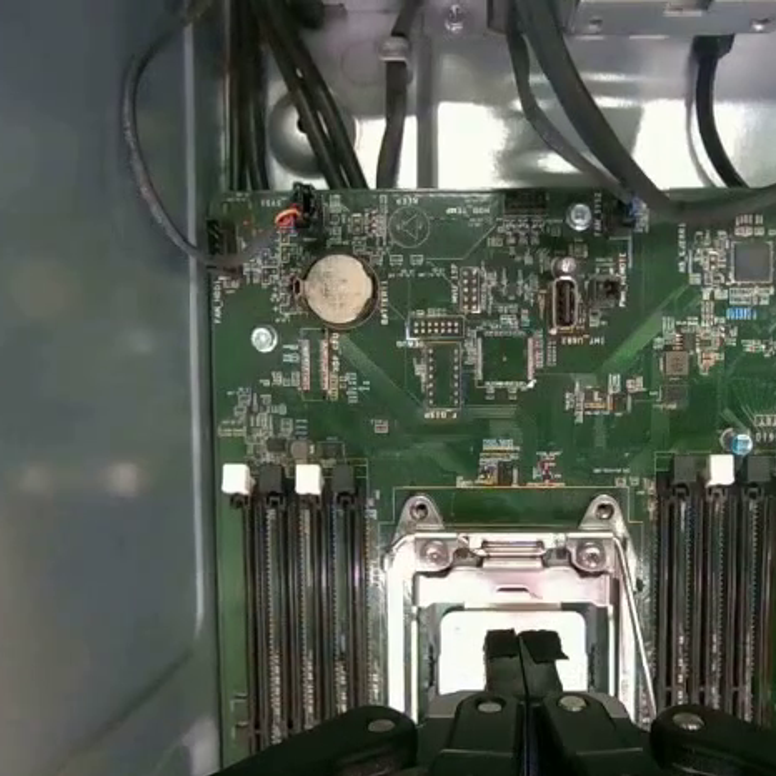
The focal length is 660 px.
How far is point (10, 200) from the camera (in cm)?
11.7
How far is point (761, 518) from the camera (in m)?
0.194
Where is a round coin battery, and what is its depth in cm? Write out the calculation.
Position in the image: (338, 287)
Edges: (312, 261), (367, 317)
Size in pixels = sqrt((367 - 312)^2 + (317 - 261)^2) = 78 px
Physical size ≈ 2.2 cm
Distance from the camera = focal length * physical size / size in pixels = 660 * 2.2 / 78 = 18.6 cm
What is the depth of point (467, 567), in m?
0.195
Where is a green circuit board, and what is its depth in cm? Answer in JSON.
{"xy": [500, 385], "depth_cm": 19.9}
